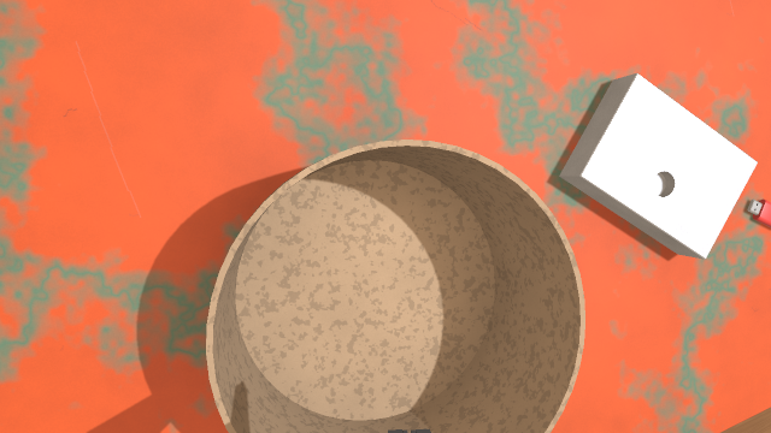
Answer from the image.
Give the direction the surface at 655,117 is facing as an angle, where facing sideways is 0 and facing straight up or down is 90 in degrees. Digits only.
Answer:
90
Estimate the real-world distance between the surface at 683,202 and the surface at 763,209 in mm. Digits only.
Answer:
74
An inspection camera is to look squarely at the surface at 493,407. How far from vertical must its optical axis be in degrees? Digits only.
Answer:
88
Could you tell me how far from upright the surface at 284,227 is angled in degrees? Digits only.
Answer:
90
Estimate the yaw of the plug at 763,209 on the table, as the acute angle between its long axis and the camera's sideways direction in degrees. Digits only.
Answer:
23
